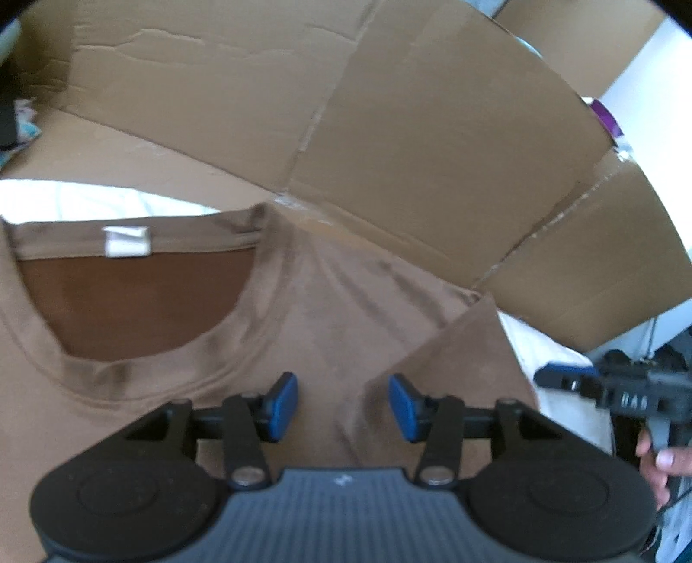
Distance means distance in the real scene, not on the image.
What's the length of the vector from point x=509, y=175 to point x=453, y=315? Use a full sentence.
In the real scene, point x=509, y=175 and point x=453, y=315 are separated by 4.7 inches, point to point.
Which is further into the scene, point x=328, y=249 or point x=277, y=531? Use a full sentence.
Of point x=328, y=249 and point x=277, y=531, the more distant from the viewpoint is point x=328, y=249.
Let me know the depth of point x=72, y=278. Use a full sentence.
The picture puts point x=72, y=278 at a depth of 4.9 inches.
